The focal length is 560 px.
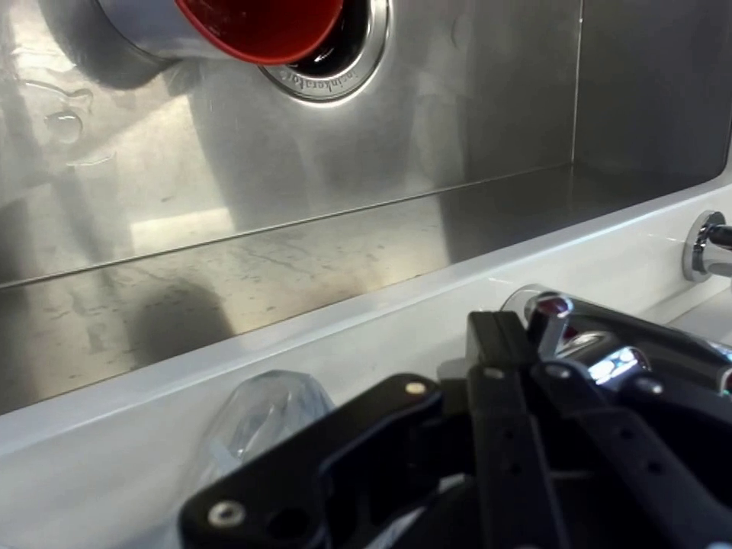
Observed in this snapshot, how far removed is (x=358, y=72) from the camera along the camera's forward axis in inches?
15.40

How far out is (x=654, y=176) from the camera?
1.559 ft

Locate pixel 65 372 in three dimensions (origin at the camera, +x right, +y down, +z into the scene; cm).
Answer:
(-10.7, 3.5, 20.5)

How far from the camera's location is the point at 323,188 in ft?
1.291

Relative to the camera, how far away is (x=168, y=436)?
186 mm

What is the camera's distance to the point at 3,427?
0.549 ft

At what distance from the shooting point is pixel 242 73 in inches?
13.53

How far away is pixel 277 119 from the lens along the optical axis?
363 mm

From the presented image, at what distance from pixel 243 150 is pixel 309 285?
0.421ft

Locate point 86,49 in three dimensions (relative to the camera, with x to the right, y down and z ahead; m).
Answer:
(-0.142, -0.115, 0.294)

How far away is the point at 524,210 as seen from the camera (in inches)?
15.66

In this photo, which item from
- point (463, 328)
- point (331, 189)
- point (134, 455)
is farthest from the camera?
point (331, 189)

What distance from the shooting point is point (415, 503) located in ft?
0.387

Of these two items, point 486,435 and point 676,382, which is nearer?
point 486,435

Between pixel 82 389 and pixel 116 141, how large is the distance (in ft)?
0.566

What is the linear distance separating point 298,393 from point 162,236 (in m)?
0.178

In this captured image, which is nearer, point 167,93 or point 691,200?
point 167,93

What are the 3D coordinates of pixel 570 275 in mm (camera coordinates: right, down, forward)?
(114, 1, 306)

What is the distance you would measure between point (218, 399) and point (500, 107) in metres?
0.381

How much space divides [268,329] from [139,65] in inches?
7.20

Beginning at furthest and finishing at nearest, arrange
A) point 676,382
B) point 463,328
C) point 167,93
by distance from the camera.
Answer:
point 167,93, point 463,328, point 676,382

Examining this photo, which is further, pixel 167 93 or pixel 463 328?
pixel 167 93

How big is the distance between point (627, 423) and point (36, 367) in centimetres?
20.0
